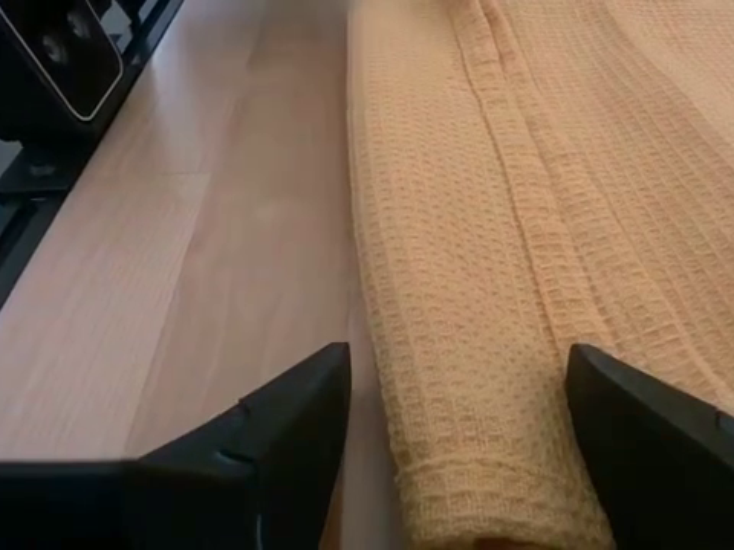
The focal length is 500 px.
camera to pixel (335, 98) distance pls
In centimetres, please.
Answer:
19.2cm or so.
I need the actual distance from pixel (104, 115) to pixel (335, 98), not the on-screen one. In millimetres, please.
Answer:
roughly 82mm
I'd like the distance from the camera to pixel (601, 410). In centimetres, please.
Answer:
8.6cm or so.
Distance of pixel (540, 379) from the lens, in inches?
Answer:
Somewhere near 4.1in.
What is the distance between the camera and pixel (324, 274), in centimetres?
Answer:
It's roughly 13.6cm from the lens.
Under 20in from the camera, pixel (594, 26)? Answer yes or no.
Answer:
yes
